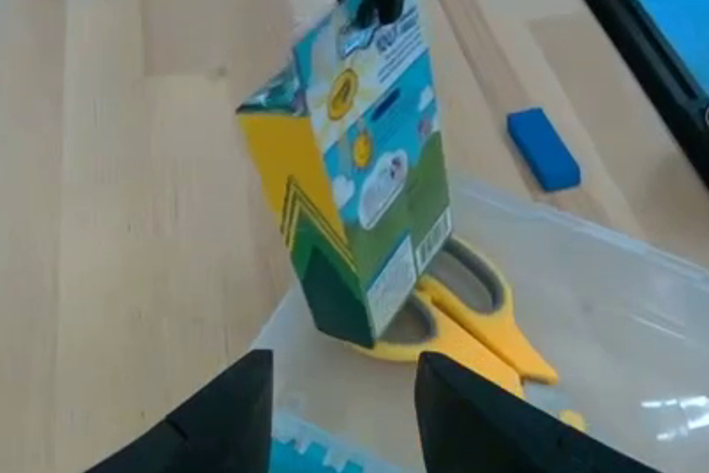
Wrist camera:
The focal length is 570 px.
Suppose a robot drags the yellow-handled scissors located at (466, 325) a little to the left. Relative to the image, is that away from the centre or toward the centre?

toward the centre

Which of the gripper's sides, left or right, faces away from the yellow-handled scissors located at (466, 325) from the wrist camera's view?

left

